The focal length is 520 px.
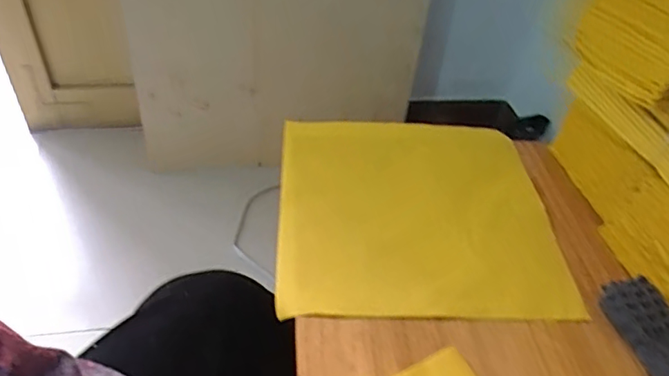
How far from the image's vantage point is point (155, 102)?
116.2 centimetres

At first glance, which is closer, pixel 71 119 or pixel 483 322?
pixel 483 322

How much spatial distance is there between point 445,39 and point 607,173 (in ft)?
2.536

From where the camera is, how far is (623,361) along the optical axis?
1.527ft

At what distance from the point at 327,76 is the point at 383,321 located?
857 mm

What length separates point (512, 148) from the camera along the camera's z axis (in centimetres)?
67.4

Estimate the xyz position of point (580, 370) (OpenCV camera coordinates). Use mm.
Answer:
(217, 161, 458)

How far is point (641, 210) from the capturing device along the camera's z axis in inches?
21.01

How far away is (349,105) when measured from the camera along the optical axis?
4.097 feet

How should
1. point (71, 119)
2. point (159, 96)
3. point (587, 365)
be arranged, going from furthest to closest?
point (71, 119), point (159, 96), point (587, 365)

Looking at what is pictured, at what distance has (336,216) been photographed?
0.548 m

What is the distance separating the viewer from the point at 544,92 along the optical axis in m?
1.411

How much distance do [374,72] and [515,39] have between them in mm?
399

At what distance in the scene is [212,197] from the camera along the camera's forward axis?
1.245 m

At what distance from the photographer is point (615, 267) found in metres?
0.548

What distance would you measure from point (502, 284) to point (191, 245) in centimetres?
86.0

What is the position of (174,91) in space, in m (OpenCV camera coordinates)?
(-0.357, -0.215, 1.160)

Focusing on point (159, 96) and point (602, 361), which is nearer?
point (602, 361)

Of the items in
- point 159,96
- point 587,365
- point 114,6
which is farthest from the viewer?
point 159,96

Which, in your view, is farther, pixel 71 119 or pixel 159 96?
pixel 71 119

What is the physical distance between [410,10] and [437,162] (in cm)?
63.7

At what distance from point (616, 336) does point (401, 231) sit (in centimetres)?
22.3

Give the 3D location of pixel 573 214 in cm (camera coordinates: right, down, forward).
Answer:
(27.7, 3.1, 60.1)
